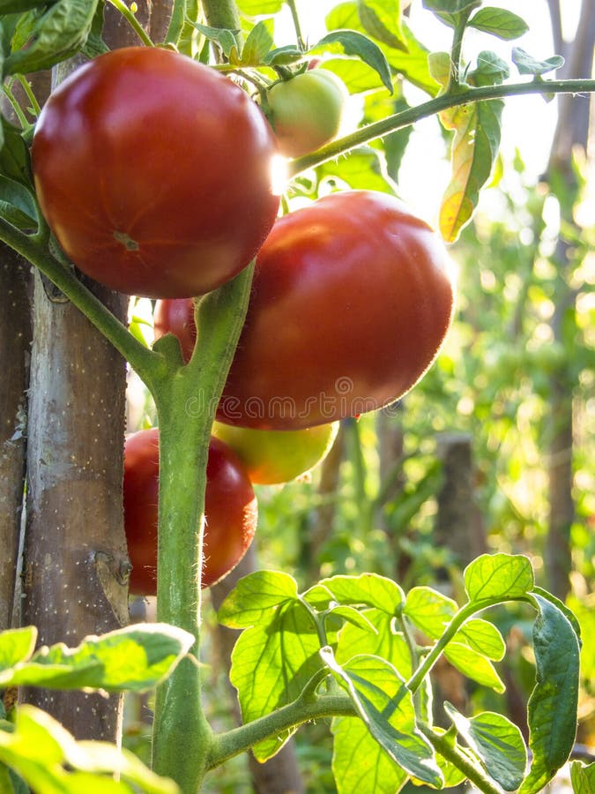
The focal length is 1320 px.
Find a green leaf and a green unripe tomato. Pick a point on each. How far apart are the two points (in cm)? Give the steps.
Green leaf: at (274, 666), depth ≈ 50.6 cm
Green unripe tomato: at (278, 450), depth ≈ 55.3 cm
Gap across the image ≈ 8.1 cm
Depth gap = 55.3 − 50.6 = 4.7 cm
Total distance = √(gap across the image² + depth gap²) = √(8.1² + 4.7²) = 9.4 cm
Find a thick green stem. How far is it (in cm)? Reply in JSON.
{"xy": [277, 725], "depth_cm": 41.6}
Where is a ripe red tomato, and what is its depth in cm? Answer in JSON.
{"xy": [155, 172], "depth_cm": 41.2}
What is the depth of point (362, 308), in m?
0.481
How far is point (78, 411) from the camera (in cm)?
45.6
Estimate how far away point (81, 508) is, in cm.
44.6
